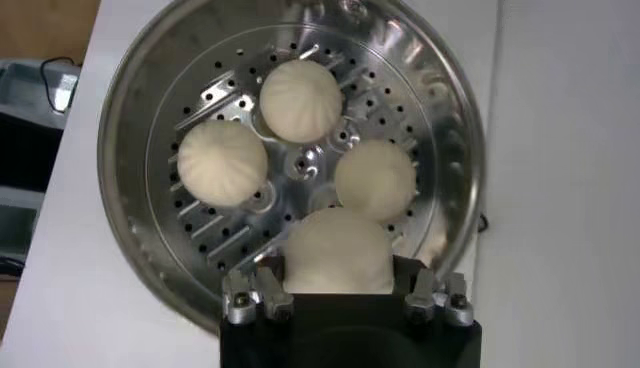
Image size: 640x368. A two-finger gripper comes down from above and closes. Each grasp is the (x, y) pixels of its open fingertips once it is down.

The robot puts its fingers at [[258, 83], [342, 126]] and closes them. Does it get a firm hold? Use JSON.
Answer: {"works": true}

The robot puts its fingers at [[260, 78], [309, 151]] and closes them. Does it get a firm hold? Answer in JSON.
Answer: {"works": true}

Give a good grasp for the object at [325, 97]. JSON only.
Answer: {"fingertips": [[253, 94], [346, 117]]}

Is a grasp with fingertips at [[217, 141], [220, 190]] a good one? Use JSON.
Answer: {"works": false, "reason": "too_narrow"}

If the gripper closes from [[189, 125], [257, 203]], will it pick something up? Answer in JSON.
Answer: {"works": true}

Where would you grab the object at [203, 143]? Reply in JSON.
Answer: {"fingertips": [[185, 201], [263, 131]]}

